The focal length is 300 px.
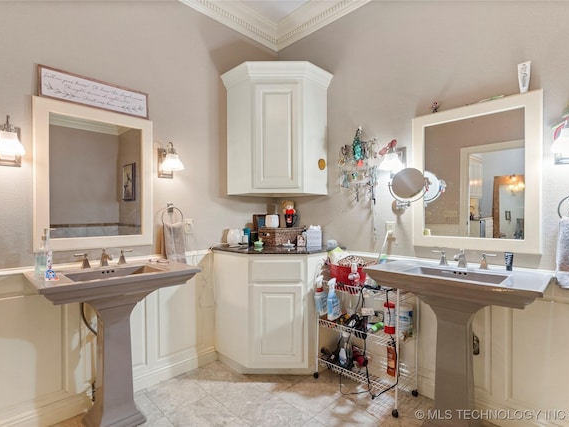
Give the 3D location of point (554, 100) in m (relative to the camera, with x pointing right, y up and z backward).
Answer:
(1.46, 0.61, -1.64)

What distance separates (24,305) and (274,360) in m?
1.63

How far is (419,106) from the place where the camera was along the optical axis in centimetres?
213

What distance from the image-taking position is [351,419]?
1804 mm

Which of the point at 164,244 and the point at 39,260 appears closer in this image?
the point at 39,260

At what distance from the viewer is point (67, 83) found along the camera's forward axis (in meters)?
1.82

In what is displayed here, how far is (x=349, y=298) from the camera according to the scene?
242cm

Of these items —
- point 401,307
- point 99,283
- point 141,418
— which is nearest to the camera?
point 99,283

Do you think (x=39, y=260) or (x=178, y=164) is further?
(x=178, y=164)

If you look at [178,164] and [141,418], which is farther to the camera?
[178,164]

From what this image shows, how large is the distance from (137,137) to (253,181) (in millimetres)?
920

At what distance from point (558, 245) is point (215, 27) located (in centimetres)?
288

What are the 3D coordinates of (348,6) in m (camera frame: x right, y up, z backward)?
(0.53, 1.72, -2.49)

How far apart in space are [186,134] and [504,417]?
9.26 feet

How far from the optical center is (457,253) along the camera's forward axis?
6.55ft

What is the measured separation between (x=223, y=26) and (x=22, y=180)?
6.58 feet

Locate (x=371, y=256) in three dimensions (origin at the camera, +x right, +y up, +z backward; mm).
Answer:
(684, -338, -2364)

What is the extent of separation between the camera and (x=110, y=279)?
4.98 feet

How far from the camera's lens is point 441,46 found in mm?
2036

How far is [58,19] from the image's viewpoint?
5.89 feet

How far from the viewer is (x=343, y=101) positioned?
8.44 feet

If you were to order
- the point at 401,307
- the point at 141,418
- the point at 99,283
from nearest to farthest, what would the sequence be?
the point at 99,283
the point at 141,418
the point at 401,307

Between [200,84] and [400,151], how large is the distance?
1.71m
